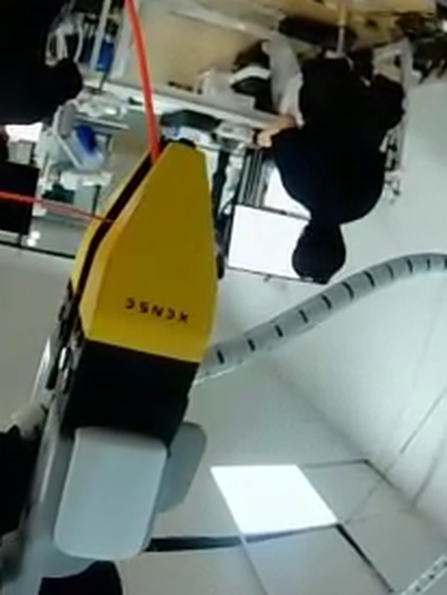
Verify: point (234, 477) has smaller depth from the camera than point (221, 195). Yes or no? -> Yes
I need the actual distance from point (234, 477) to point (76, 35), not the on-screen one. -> 2.99 meters
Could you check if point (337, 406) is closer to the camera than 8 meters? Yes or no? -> Yes
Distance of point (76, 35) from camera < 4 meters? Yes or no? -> Yes
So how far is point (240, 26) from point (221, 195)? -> 1.48 meters
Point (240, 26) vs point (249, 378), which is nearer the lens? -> Point (240, 26)
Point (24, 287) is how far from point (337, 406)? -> 3.38 meters
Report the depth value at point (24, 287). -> 4.61 meters
